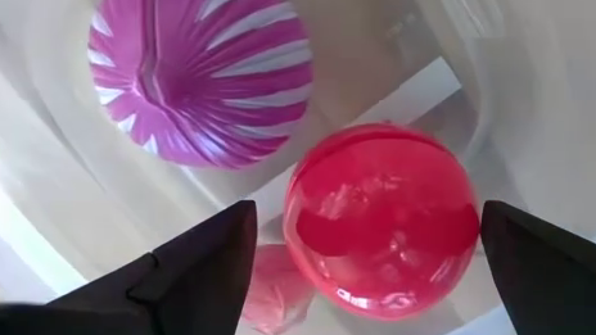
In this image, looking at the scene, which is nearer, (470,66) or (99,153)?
(470,66)

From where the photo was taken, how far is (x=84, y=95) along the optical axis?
147mm

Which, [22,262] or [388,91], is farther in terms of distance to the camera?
[22,262]

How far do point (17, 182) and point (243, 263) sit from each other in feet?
0.37

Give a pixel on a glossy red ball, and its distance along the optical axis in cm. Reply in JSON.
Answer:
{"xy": [383, 221], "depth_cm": 10.0}

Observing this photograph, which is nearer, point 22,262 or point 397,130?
point 397,130

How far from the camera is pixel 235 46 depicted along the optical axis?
0.10 meters

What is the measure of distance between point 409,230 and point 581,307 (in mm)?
40

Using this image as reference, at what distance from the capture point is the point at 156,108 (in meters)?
0.10

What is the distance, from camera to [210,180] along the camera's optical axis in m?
0.15

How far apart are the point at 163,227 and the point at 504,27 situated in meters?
0.14

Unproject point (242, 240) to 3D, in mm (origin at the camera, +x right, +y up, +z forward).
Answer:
(-12, -16, 95)

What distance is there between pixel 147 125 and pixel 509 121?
4.29 inches

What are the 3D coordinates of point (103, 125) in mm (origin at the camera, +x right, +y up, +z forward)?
(-67, 15, 151)

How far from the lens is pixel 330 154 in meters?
0.11

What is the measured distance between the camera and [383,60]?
0.13 meters

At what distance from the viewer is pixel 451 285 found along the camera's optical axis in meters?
0.10

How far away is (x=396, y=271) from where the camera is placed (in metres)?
0.10
